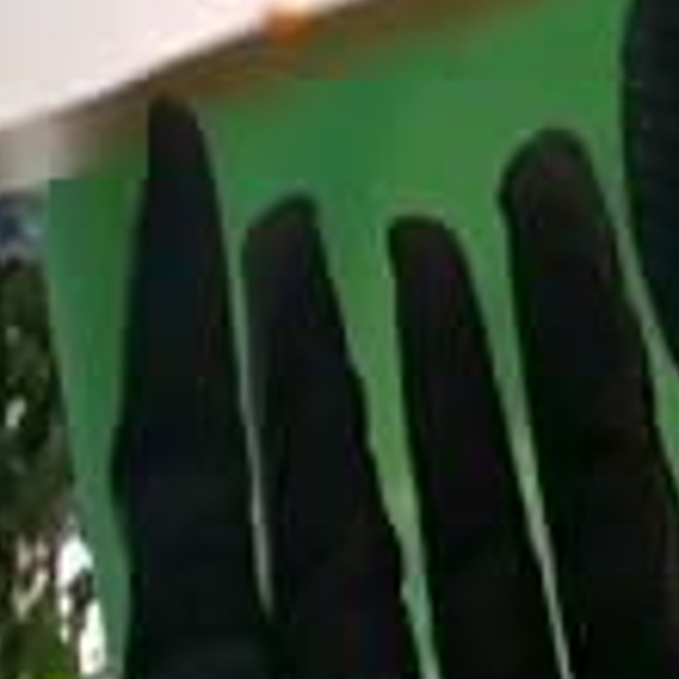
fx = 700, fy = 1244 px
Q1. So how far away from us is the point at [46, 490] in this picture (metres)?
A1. about 3.05 metres

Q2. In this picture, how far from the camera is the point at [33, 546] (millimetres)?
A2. about 3054 millimetres

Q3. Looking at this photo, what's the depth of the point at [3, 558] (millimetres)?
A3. about 2980 millimetres

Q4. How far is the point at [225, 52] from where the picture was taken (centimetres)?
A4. about 27 centimetres

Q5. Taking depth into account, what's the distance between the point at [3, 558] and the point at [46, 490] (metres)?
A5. about 0.21 metres

